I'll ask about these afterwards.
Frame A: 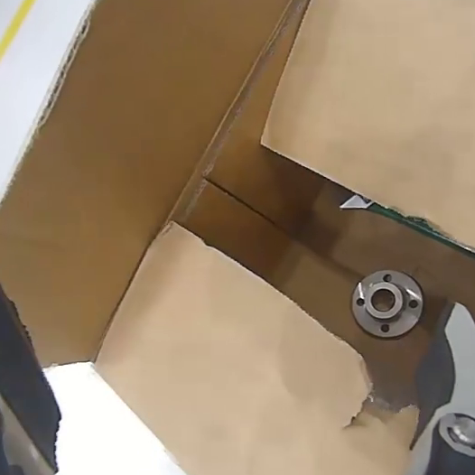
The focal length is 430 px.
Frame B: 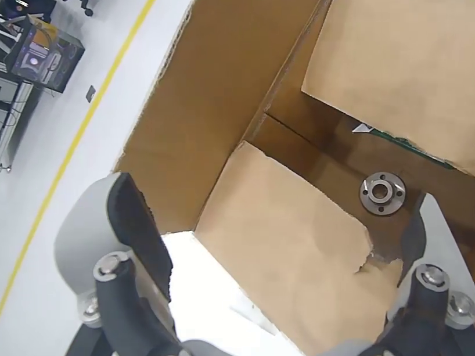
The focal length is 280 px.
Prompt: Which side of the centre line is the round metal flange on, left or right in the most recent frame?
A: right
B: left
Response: A

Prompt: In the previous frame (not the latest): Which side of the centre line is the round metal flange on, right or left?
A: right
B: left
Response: A

